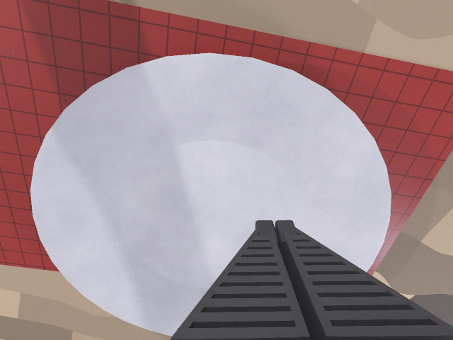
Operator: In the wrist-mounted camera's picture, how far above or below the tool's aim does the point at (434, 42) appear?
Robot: Moving 83 mm up aligns it.
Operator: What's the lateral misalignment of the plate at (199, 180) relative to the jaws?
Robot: About 42 mm to the left, I think.
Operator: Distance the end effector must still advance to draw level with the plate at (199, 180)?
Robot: Looks like 73 mm.
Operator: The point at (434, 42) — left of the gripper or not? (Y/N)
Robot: N
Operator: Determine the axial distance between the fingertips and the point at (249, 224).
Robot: It's 73 mm.
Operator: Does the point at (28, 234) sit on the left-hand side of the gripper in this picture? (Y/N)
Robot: Y
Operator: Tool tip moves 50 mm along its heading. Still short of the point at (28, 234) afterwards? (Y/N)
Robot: Y
